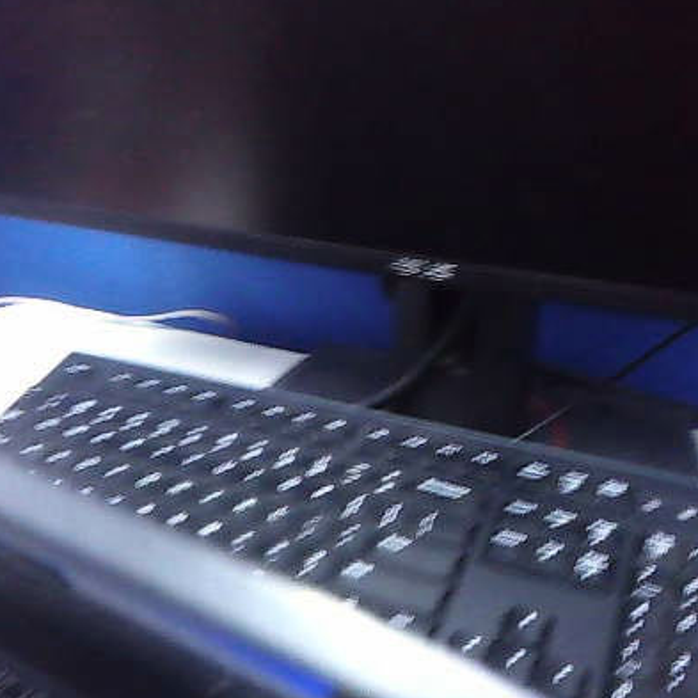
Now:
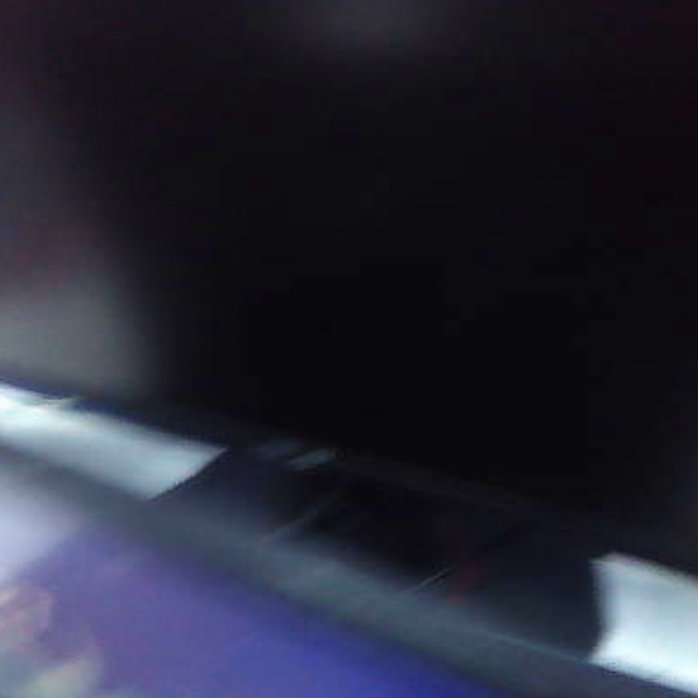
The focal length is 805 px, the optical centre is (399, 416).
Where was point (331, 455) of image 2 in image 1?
[462, 267]
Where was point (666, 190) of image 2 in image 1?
out of view
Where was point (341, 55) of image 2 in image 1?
out of view
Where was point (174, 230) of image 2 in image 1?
[335, 38]
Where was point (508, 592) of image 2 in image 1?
[607, 448]
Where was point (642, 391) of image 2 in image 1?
out of view
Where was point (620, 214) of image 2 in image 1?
out of view
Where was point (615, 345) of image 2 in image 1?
out of view
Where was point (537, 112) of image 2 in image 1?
out of view
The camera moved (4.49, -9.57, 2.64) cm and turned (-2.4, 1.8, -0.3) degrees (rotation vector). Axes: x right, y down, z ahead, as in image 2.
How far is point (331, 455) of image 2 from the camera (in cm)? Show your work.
Match in image 1: (462, 267)
Lens distortion: small
Without the rotation = (462, 267) rotated by (2.4, -1.8, 0.3) degrees = (438, 232)
Shift in y = 232 − 455 = -223 px
Pixels from centre = 232 − 416 = -184 px
Depth = (focal length × move down − pixels from centre × move ahead) ÷ shift = (805 × (-9.57) − (-184) × 2.64) ÷ (-223) = (-7703.85 − (-485.76)) ÷ (-223) = -7218.09 ÷ (-223) = 32.4 cm
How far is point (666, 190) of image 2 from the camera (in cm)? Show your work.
Match in image 1: out of view, so can't triangulate
Depth ≈ 21.0 cm
